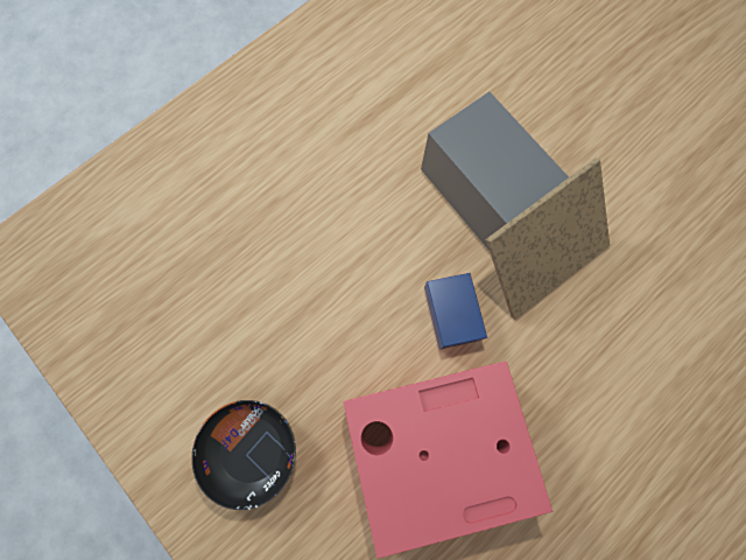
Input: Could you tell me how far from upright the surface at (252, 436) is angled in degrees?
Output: 90
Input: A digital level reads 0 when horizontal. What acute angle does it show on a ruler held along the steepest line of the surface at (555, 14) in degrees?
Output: 0
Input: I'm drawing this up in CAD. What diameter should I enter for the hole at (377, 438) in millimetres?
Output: 24
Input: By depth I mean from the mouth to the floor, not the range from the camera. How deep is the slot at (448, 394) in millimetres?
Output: 4
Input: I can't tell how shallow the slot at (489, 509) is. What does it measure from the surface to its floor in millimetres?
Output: 3
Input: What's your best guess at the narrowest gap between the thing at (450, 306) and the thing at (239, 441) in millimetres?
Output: 142
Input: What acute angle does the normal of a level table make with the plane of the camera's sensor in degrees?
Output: 76
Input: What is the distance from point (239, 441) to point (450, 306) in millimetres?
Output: 214
